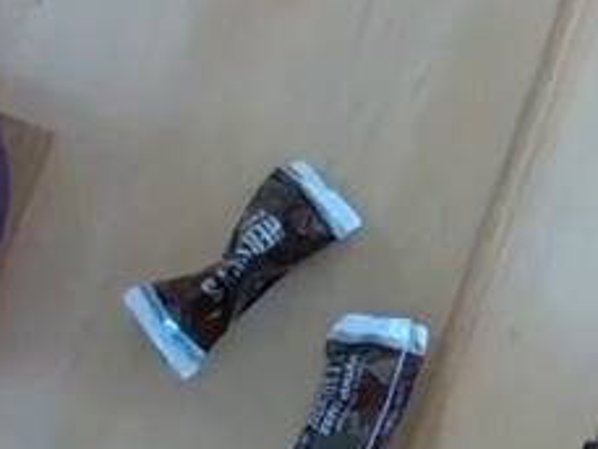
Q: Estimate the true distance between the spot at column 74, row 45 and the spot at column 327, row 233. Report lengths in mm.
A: About 107 millimetres, straight-line.
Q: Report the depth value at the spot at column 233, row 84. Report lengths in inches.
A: It's roughly 11.1 inches from the lens.
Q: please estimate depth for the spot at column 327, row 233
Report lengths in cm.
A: Roughly 25.8 centimetres from the viewpoint.
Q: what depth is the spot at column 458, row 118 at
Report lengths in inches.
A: I'd estimate 10.6 inches.
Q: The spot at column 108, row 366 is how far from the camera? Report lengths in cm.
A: I'd estimate 27.9 centimetres.
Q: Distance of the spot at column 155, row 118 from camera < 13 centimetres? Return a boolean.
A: false
